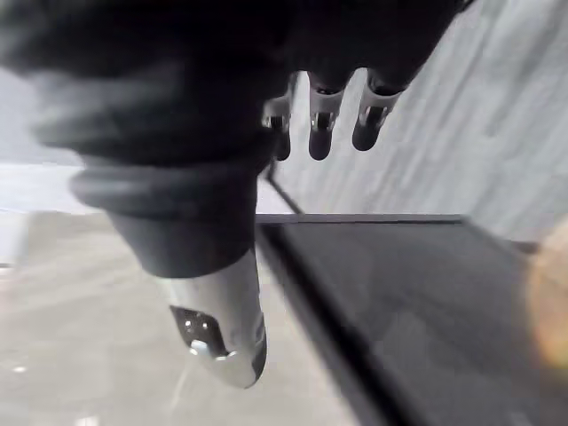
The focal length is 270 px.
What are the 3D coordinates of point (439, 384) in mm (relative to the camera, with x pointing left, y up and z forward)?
(-95, -95, 155)

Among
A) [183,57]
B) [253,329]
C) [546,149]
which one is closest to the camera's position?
[183,57]

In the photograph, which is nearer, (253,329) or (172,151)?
(172,151)

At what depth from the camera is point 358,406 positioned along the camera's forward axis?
134mm

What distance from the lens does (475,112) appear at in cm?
56.8

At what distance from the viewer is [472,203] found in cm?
59.2

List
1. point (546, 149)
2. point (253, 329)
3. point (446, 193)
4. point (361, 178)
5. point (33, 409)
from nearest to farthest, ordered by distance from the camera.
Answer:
point (253, 329), point (33, 409), point (546, 149), point (446, 193), point (361, 178)

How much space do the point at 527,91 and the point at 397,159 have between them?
31.4cm

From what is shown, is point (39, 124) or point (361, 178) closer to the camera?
point (39, 124)

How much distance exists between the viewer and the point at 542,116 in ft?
1.527

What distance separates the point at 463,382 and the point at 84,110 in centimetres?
21.7

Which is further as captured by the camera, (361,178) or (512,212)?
(361,178)

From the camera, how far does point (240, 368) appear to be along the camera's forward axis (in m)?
0.070

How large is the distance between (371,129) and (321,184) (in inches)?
38.99

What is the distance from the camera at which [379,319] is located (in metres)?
0.192

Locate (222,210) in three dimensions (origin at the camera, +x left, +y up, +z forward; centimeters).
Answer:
(1.0, 0.2, 5.1)

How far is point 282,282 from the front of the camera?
20.5 centimetres

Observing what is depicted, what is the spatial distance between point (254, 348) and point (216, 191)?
4.5 cm

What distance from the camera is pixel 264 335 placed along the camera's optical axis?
75mm

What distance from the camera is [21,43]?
3.7 centimetres

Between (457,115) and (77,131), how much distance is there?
751 millimetres

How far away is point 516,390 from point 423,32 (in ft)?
0.699

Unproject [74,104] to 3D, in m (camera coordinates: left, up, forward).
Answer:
(0.032, 0.019, 0.042)
